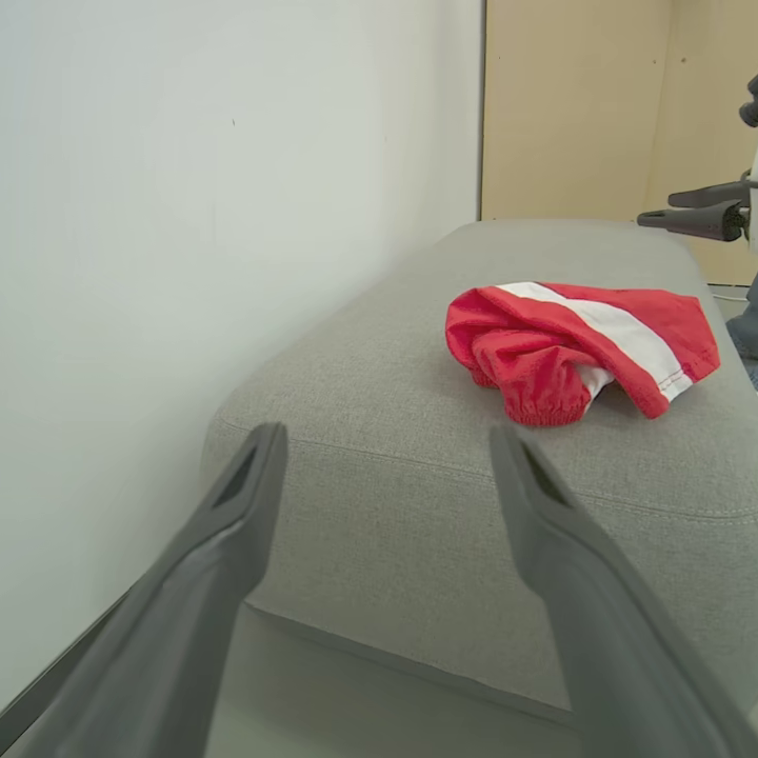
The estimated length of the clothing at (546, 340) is 24.5 cm.
